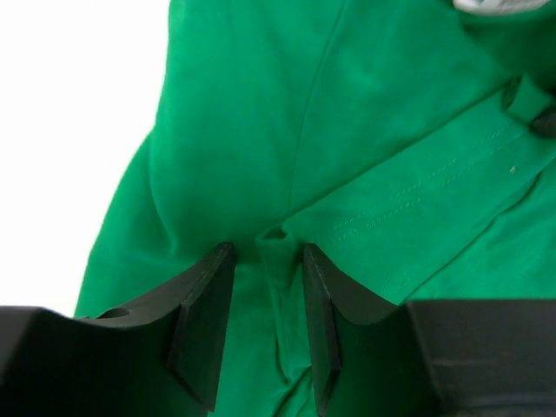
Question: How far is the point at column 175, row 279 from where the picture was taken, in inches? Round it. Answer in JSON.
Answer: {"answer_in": 4}

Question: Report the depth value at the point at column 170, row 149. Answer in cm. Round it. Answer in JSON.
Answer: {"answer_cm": 13}

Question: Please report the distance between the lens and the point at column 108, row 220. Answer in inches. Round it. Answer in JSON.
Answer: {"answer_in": 5}

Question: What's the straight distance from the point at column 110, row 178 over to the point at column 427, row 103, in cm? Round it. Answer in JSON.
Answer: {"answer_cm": 14}

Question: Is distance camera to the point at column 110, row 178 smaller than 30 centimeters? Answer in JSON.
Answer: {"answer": true}

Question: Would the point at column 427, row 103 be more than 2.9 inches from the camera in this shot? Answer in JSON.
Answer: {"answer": true}

